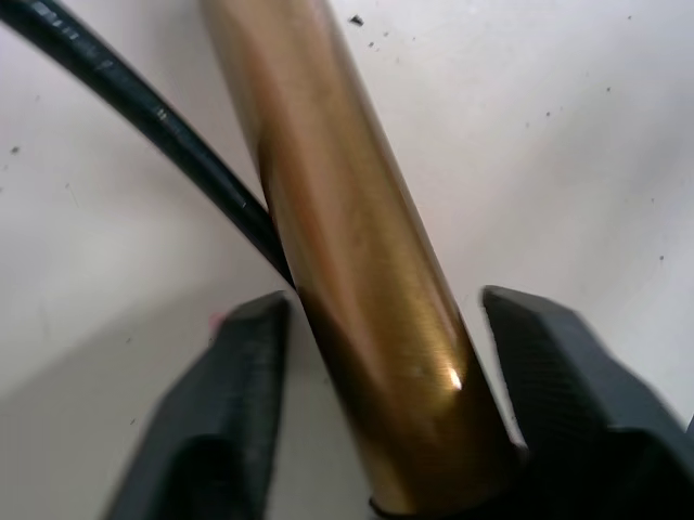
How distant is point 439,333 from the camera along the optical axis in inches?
2.98

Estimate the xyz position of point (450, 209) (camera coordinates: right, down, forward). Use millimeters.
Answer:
(28, -14, 119)

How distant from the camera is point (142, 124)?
0.298 ft

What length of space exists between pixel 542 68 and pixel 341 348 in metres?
0.128

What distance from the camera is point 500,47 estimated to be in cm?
14.4

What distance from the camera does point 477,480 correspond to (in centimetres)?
7.1

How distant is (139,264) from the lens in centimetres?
9.1

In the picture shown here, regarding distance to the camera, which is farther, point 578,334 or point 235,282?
point 235,282

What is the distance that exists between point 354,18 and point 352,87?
5.6 centimetres

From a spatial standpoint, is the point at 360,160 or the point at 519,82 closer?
the point at 360,160

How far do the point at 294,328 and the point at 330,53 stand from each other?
0.058 meters

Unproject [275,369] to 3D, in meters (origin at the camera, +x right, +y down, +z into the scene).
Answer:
(-0.014, 0.021, 0.081)

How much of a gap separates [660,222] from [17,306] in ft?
0.595

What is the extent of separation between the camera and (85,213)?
9.1 cm

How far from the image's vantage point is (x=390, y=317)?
0.074 metres

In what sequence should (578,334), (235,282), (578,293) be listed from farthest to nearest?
(578,293)
(235,282)
(578,334)

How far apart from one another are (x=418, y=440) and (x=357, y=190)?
4.5 centimetres

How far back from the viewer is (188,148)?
92 mm

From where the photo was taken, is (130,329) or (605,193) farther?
(605,193)

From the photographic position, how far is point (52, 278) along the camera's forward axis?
0.086 metres

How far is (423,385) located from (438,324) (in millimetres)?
11

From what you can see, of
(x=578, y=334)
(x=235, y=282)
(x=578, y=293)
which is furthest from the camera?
(x=578, y=293)

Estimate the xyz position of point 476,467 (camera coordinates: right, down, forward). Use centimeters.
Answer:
(2.1, 3.4, 7.1)
